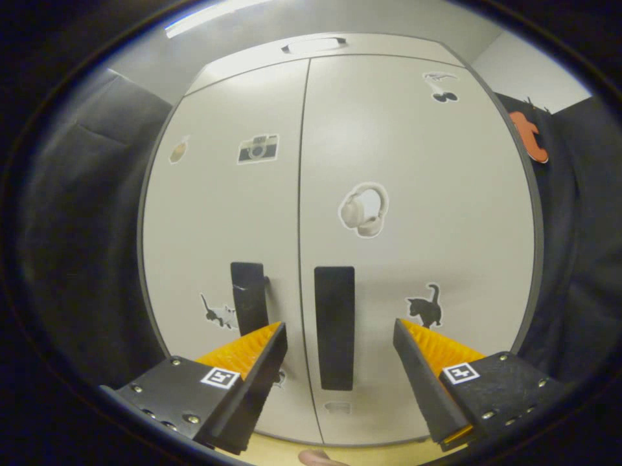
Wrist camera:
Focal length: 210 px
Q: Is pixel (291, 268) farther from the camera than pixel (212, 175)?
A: No.
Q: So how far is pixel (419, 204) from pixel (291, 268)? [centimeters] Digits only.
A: 13.8
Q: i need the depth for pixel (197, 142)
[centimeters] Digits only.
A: 23.9
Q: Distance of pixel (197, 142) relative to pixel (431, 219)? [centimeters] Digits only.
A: 31.2
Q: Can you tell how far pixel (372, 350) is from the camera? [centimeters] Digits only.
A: 17.3
